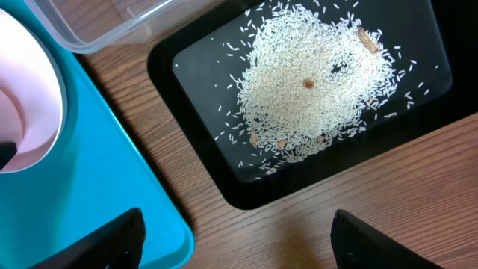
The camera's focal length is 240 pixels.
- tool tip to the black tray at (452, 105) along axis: 6.6 in
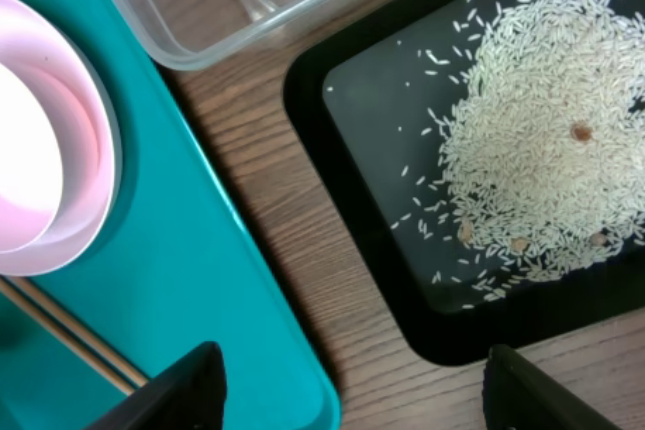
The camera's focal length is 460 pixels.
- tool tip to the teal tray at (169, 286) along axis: 7.6 in
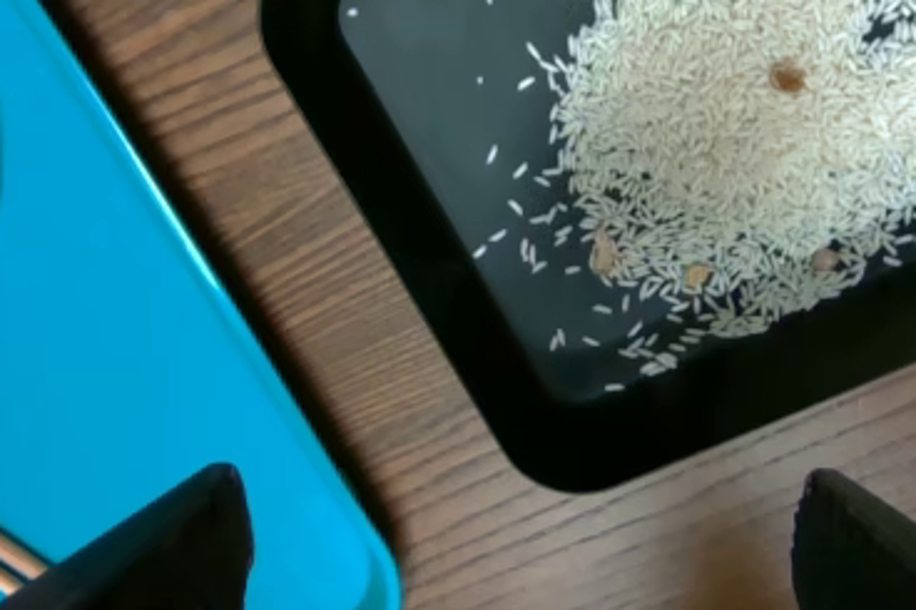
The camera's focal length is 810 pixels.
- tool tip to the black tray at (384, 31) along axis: 7.5 in
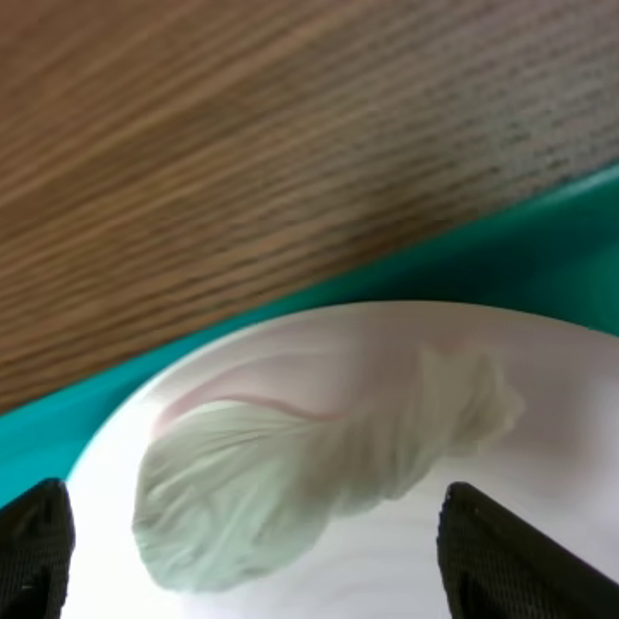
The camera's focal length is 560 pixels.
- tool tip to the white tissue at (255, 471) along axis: 0.9 in
